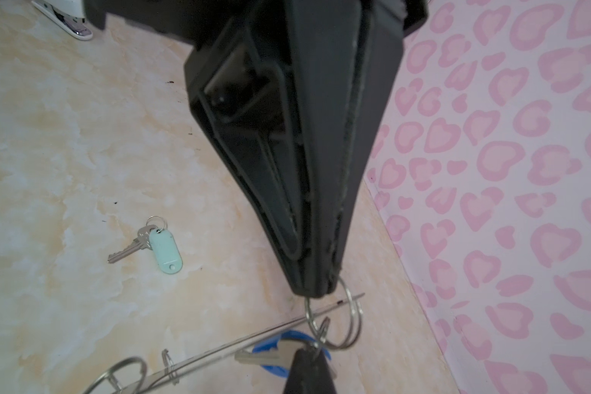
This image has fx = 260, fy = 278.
Q1. Would the mint green tag @ (165, 245) remain out ahead of the end effector after it moves 30 centimeters forward?
A1. no

Q2. L/R offset to the mint green tag @ (165, 245) from the tips (cm)? Round it. Tell me briefly.
A2. Maybe 15 centimeters to the left.

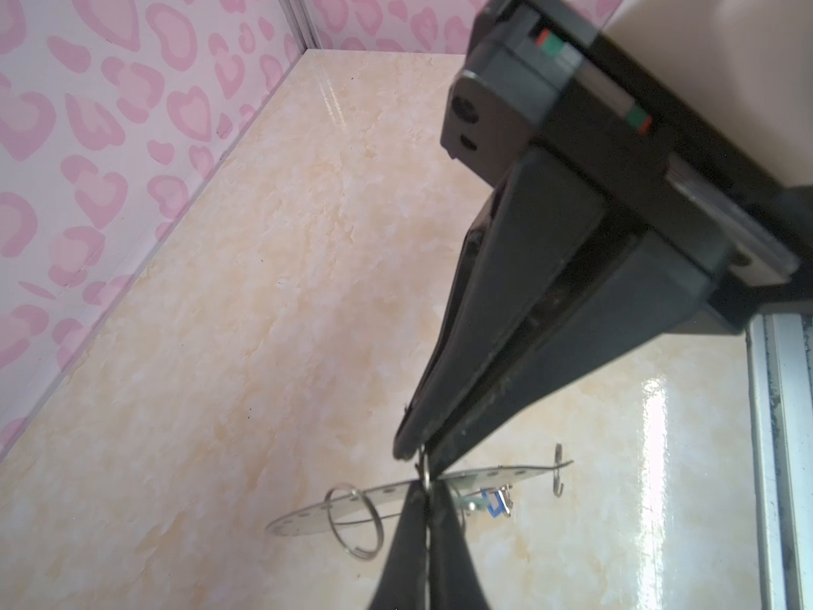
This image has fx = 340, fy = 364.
Q3. Would the blue-headed key @ (496, 501) remain out ahead of the end effector after it moves 8 centimeters forward?
A3. yes

Q4. L/R offset to the blue-headed key @ (496, 501) from the tips (cm)? Round it. Tell me briefly.
A4. Maybe 6 centimeters to the right.

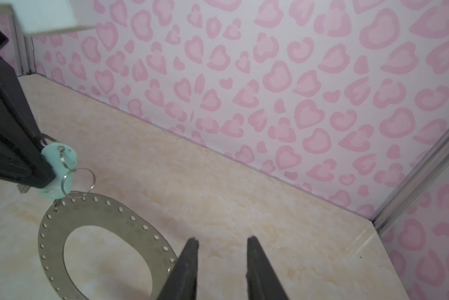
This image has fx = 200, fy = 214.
Q5. Would the mint-green key @ (58, 159) remain out ahead of the end effector after it moves 4.4 centimeters forward?
A5. yes

Q6. L/R offset to the mint-green key @ (58, 159) from the tips (cm)? Round it. Tell me briefly.
A6. Maybe 12 centimeters to the left.

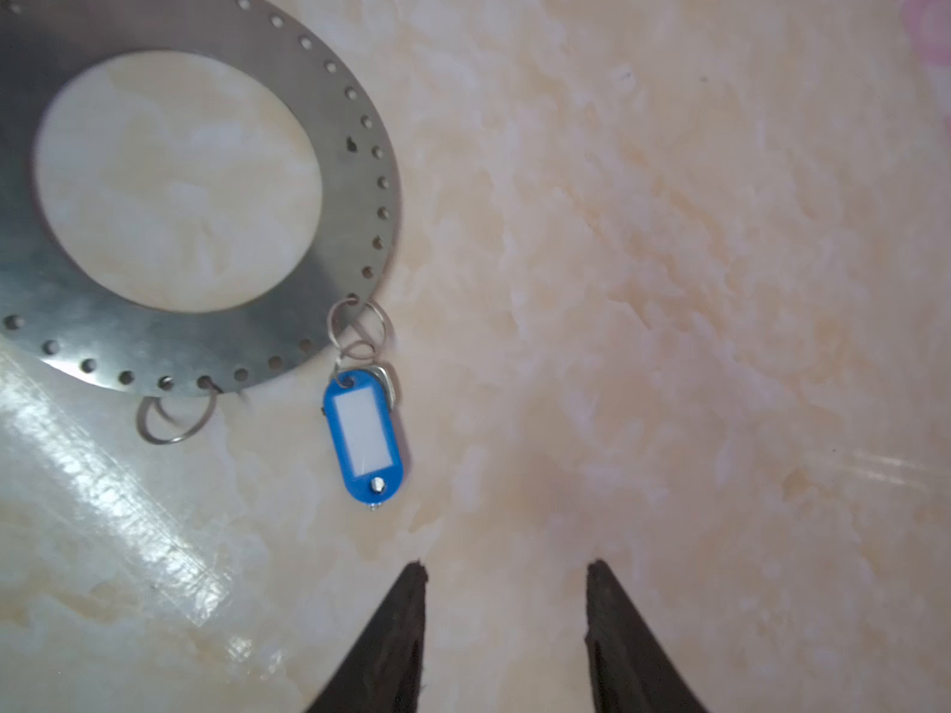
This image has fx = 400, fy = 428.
Q7. Would the blue-tagged key @ (365, 442) remain out ahead of the end effector after it moves 10 centimeters forward?
A7. no

Q8. L/R offset to the blue-tagged key @ (365, 442) from the tips (cm)? Round it. Tell me briefly.
A8. Maybe 5 centimeters to the left.

